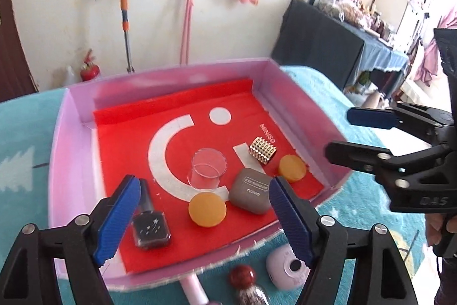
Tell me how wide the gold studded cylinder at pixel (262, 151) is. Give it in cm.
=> I'd estimate 3 centimetres.
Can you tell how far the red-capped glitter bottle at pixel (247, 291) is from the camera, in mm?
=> Estimated at 132 millimetres.
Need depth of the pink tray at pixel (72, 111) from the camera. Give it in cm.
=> The depth is 23 centimetres.
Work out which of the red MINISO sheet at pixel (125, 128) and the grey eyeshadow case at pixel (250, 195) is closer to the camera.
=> The grey eyeshadow case is closest.
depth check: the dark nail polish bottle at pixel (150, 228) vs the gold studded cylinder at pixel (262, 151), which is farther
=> The gold studded cylinder is the more distant one.
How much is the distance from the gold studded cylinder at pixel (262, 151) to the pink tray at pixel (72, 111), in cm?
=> My estimate is 25 centimetres.
